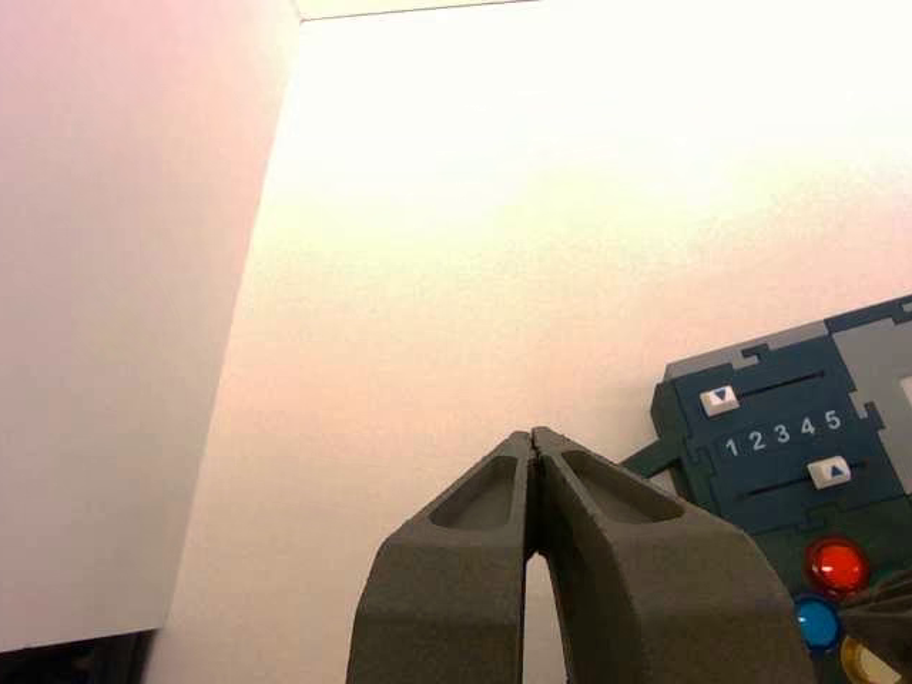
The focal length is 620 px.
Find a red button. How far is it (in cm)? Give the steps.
Pixel: (838, 569)
Edges: (837, 537), (837, 596)
Span in pixels = 596 - 537 = 59 px
True span ~ 3.0 cm
Distance from the camera = focal length * true span / span in pixels = 620 * 3.0 / 59 = 31.5 cm
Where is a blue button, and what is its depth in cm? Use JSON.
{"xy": [814, 609], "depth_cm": 32.4}
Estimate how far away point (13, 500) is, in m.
0.363
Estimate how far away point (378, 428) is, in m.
0.504
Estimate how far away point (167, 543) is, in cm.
48.7
